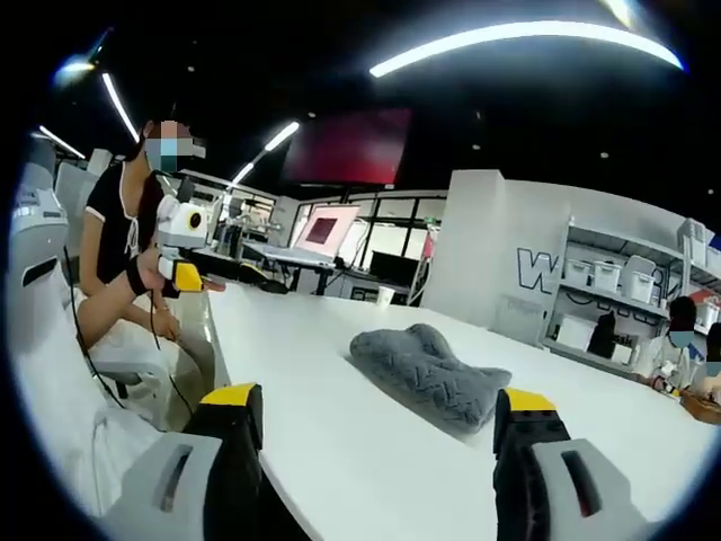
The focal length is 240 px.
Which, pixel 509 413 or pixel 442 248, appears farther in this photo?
pixel 442 248

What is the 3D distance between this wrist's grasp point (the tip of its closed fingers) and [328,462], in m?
0.111

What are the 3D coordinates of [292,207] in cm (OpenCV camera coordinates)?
(-189.9, -173.6, 517.5)

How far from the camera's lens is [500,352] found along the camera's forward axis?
71.2cm

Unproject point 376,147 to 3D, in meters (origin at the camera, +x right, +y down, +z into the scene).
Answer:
(0.012, -0.475, 0.744)

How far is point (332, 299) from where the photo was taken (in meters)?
0.919

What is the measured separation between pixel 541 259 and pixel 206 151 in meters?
6.617

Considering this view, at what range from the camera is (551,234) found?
2206mm

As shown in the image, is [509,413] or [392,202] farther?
[392,202]

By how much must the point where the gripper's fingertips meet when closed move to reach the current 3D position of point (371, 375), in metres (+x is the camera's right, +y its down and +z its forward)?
(-0.015, 0.092, 0.226)

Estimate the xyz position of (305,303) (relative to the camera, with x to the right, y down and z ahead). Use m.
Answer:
(-0.207, 0.067, 0.708)

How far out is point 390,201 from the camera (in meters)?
4.634

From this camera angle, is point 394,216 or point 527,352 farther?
point 394,216

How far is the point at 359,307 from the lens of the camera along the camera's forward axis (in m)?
0.896

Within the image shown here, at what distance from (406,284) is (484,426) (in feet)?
9.950

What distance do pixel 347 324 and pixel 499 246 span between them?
262.3 centimetres

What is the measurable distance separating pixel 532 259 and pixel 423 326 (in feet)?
8.641

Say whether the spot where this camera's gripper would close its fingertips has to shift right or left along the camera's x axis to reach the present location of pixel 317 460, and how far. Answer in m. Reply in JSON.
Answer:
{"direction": "left", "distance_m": 0.058}

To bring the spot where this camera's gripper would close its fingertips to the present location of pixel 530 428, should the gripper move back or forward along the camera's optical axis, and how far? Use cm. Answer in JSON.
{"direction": "back", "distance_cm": 6.6}

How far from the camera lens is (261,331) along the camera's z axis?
0.392m

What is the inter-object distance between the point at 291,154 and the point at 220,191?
586.8 centimetres

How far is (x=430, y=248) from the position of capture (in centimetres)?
300.2

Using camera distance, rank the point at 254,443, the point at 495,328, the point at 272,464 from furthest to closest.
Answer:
the point at 495,328, the point at 272,464, the point at 254,443

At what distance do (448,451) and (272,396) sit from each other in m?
0.201

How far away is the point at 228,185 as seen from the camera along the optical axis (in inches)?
204.35

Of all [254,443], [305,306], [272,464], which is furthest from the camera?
[305,306]

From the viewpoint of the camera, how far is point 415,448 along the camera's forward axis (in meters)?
0.198
